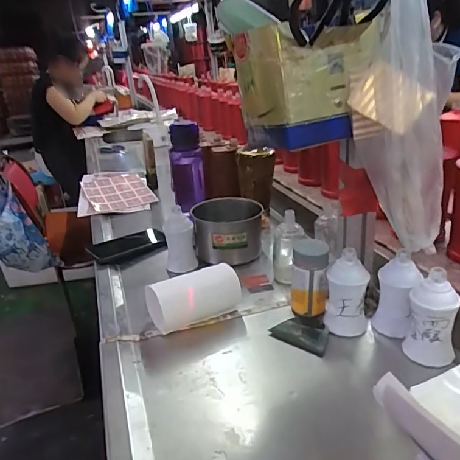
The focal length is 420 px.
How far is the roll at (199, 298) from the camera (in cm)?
64.2
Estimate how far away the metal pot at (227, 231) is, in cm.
82.6
